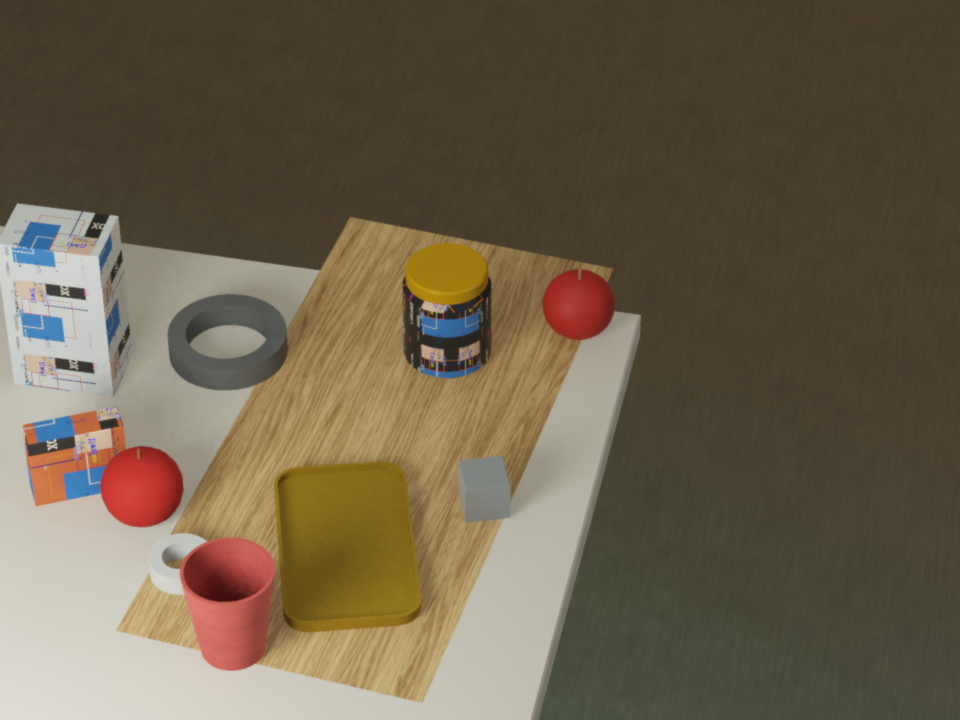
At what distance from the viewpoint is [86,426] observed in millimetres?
2383

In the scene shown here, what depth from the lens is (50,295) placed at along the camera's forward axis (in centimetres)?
245.5

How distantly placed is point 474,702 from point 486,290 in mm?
428

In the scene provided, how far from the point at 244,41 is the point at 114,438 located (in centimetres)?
189.1

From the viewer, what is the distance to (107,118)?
4046mm

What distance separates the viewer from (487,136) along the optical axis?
4.016 meters

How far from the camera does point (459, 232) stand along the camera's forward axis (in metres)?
3.846

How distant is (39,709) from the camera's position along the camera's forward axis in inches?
87.95

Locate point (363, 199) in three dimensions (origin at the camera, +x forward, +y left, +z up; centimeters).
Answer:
(390.2, 16.3, 22.5)

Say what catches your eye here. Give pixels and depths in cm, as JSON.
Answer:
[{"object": "box", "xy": [71, 454], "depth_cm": 238.6}, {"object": "tray", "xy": [346, 547], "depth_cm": 237.1}]

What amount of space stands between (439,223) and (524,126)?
0.259m

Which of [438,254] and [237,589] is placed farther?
[438,254]

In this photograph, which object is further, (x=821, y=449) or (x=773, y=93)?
(x=773, y=93)

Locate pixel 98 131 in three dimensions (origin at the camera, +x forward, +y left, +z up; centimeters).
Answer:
(402.2, 55.1, 33.0)

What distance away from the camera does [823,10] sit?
4268 millimetres

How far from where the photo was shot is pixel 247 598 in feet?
7.236

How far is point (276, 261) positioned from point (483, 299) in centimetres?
133.0

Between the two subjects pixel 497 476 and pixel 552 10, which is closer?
pixel 497 476
